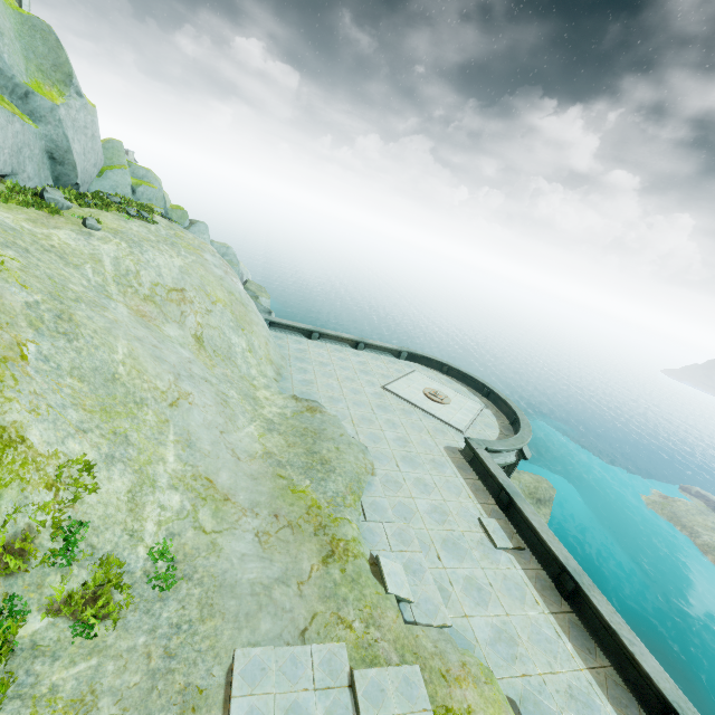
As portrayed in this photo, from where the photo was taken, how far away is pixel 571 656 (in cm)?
1020

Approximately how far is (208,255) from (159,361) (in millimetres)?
11085

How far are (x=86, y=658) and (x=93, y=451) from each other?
403 centimetres

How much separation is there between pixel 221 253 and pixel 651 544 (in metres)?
51.8

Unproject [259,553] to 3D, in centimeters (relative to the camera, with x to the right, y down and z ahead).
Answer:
(-257, 516, 941)

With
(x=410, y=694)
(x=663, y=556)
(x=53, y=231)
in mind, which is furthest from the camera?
(x=663, y=556)

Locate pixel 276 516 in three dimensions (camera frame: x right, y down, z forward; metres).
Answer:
(-2.41, 4.74, 10.64)

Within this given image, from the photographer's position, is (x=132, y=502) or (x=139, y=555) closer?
(x=139, y=555)

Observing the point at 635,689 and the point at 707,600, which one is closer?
the point at 635,689

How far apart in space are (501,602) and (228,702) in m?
8.29

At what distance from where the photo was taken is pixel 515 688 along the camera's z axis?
29.3ft

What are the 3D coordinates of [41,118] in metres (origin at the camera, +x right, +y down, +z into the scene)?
(-13.94, -10.53, 15.79)

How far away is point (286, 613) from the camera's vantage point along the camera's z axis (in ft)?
27.1

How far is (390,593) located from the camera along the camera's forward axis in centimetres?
959

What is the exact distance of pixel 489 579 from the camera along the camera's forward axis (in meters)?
11.8

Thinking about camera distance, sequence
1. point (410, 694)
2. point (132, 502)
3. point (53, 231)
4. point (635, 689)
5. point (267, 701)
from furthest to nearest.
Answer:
point (53, 231) → point (635, 689) → point (132, 502) → point (410, 694) → point (267, 701)

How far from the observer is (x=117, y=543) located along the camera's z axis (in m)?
8.04

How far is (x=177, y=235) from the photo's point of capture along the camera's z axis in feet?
66.8

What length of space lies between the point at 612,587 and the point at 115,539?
41.4 m

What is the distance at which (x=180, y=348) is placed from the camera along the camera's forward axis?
14180 millimetres

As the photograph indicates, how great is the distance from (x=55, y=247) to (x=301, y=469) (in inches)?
459

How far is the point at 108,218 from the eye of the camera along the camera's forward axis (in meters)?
16.7

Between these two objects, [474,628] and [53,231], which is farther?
[53,231]
